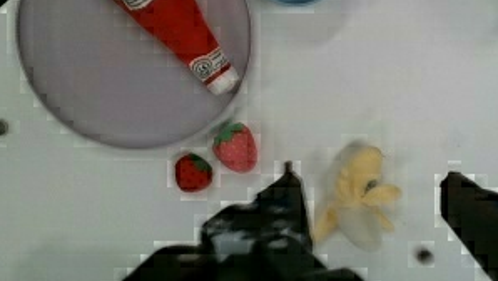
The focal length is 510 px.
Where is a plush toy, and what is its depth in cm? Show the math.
Location: (356, 196)
Edge pixels: (350, 240), (370, 143)
Apparent size = sqrt((370 - 350)**2 + (240 - 143)**2) = 99 px
Actual size ~ 10.9 cm
Depth = focal length * actual size / apparent size = 510 * 10.9 / 99 = 56.2 cm
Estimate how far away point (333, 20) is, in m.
0.580
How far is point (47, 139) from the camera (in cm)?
57.2
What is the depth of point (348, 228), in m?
0.572
